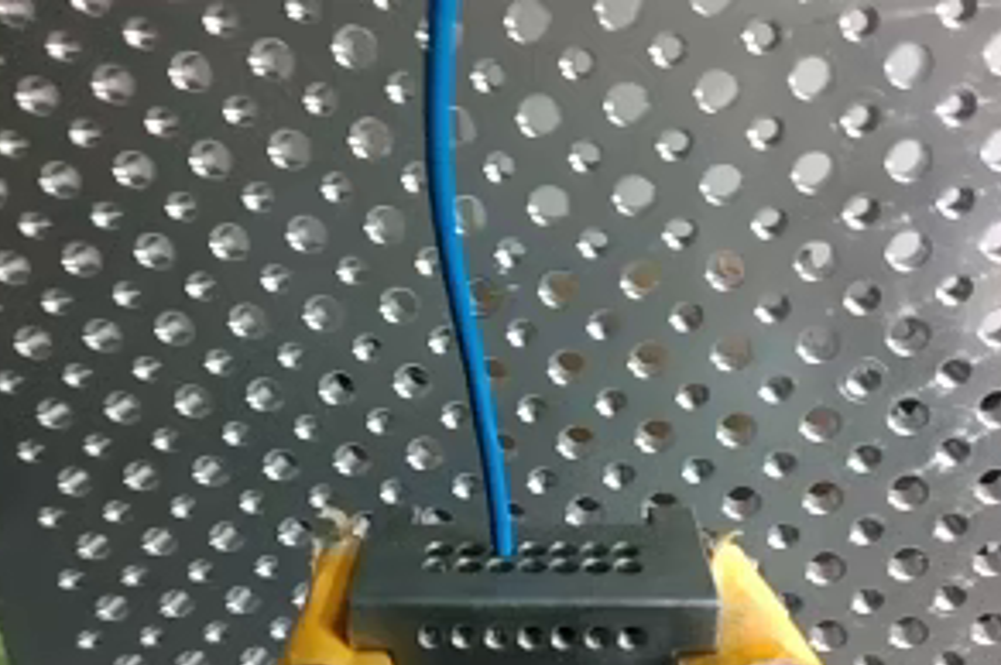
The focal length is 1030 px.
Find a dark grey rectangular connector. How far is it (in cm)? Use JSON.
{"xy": [577, 611], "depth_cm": 11.3}
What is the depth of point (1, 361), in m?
0.276
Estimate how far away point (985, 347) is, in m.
0.241
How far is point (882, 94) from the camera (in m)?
0.224
